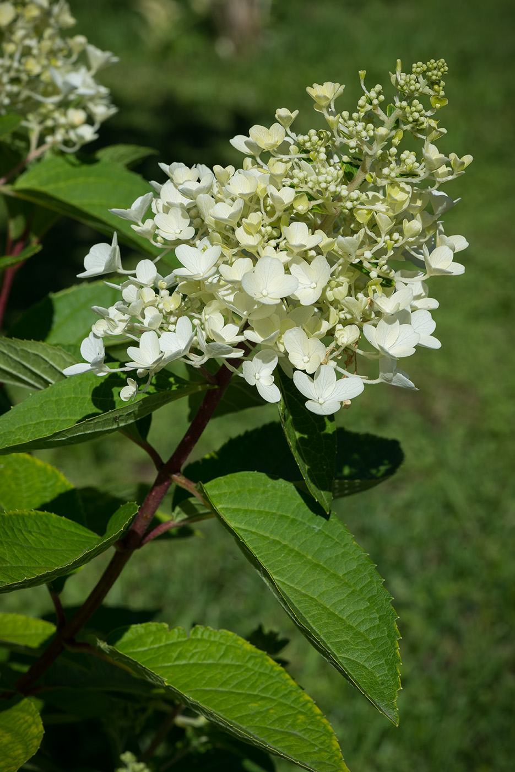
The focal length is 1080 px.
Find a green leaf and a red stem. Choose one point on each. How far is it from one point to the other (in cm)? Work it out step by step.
Green leaf: at (316, 579), depth: about 41.3 cm
Red stem: at (129, 536), depth: about 45.3 cm
Offset in the image plane: about 7.7 cm
Depth offset = 45.3 - 41.3 = 4.0 cm
Distance = sqrt(offset in the image plane^2 + depth offset^2) = sqrt(7.7^2 + 4.0^2) = 8.7 cm
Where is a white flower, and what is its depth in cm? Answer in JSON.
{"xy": [326, 389], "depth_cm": 39.1}
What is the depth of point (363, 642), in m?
0.404
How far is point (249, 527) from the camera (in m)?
0.417
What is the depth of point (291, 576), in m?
0.408
